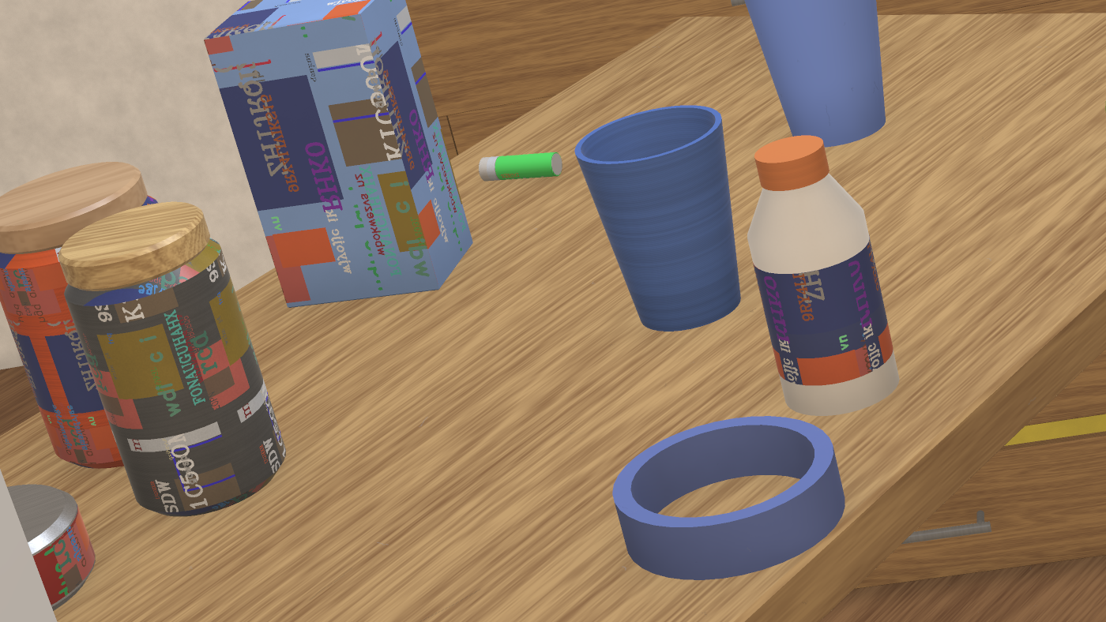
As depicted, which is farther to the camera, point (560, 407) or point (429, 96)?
point (429, 96)

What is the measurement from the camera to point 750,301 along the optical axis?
1.195 meters

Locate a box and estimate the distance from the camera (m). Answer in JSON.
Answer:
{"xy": [340, 147], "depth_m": 1.291}

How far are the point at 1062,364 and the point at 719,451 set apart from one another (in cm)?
17.4

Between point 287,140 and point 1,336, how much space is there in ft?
8.752

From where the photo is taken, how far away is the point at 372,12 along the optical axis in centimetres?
126.9

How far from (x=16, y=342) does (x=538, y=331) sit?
0.258m

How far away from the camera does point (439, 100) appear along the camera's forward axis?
2.417 metres

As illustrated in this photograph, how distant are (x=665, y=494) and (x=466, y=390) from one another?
0.190 m

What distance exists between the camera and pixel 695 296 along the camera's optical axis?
1.174 m

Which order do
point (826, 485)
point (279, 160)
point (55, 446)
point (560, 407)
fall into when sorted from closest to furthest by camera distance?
point (826, 485) → point (560, 407) → point (55, 446) → point (279, 160)

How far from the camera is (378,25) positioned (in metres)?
1.275

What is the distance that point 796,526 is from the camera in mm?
950

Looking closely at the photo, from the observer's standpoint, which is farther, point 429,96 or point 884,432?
point 429,96

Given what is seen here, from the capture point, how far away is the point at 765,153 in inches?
40.90

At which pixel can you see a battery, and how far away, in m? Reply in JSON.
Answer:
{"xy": [521, 166], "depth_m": 1.438}

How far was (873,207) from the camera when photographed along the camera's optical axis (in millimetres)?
1268

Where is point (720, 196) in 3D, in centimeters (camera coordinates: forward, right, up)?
(116.4, 8.0, 5.5)

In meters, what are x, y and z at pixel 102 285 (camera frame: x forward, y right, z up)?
(1.079, -0.200, 0.011)
